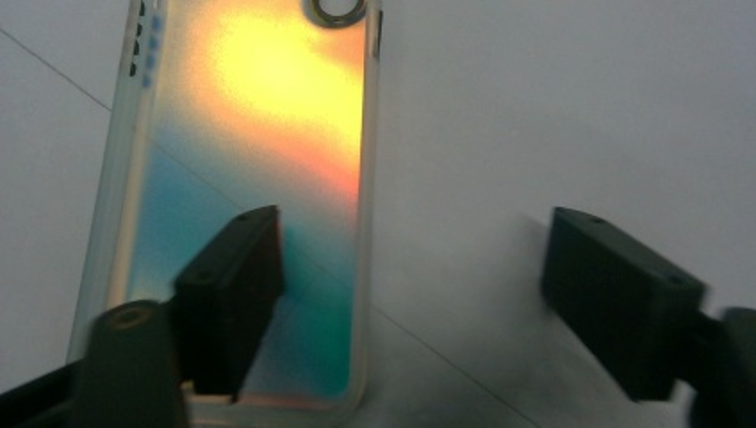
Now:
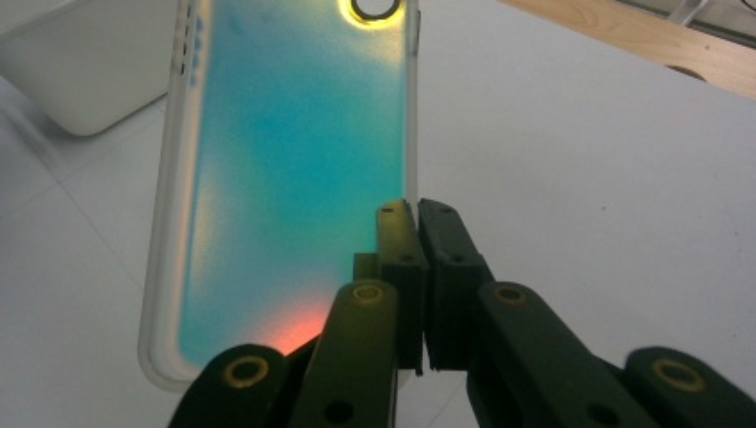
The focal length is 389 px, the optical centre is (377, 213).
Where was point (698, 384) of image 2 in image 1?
on the gripper
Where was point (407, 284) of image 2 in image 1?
on the gripper
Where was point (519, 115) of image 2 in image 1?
out of view
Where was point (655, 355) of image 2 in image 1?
on the gripper
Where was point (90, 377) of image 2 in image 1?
out of view
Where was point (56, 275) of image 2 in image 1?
out of view
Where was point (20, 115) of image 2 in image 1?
out of view
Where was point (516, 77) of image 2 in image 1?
out of view
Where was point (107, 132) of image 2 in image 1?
out of view
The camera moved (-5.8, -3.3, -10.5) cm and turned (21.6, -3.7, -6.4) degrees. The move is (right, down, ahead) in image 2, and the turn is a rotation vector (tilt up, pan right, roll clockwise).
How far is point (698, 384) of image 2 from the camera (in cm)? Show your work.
In image 1: it moves with the camera, so can't triangulate
Estimated depth ≈ 5.4 cm
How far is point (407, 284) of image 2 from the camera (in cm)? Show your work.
In image 1: it moves with the camera, so can't triangulate
Estimated depth ≈ 7.2 cm
